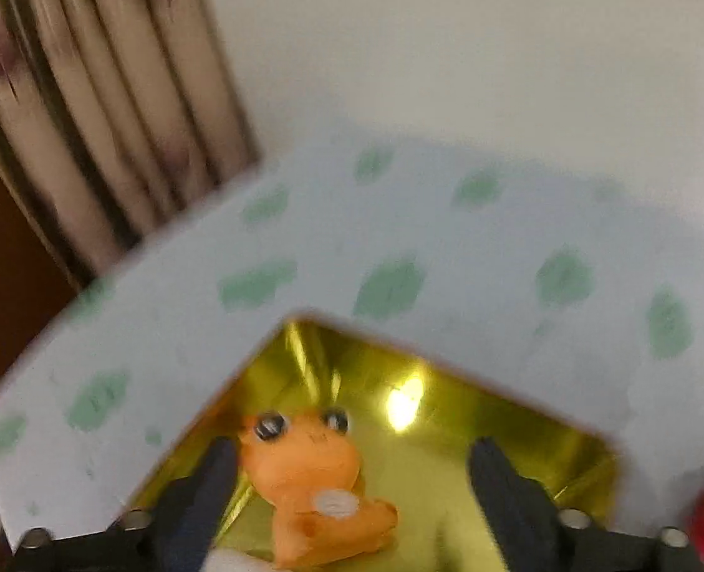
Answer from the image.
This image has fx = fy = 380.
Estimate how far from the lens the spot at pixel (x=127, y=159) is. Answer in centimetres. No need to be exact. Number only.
56
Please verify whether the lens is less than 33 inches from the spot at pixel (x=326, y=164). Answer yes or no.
Yes
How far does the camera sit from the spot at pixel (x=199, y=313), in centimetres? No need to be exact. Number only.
28
